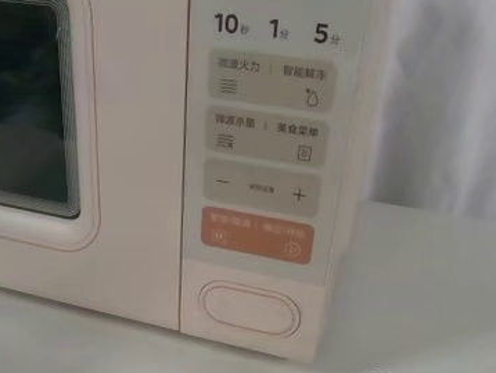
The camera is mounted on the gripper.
Based on the photo, the length of the button is estimated at 57 mm.
The camera is separated from the button by 303 mm.
